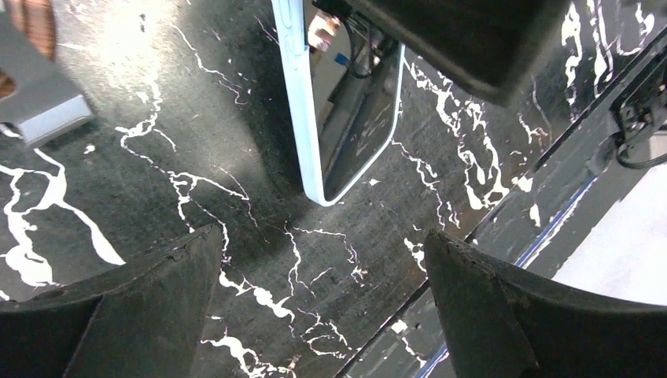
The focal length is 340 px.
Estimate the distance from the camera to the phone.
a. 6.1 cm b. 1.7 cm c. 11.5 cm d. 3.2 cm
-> c. 11.5 cm
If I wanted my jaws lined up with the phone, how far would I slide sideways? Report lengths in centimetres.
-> Right: 0.7 cm.
